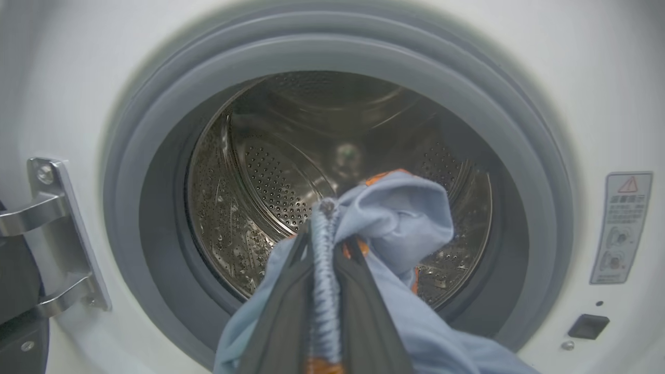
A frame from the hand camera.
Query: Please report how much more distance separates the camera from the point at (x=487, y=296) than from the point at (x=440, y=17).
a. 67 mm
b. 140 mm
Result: a
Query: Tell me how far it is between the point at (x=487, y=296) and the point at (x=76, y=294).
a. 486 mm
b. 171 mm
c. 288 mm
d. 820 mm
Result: c
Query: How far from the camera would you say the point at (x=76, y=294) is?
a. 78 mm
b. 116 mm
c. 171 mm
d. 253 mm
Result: c
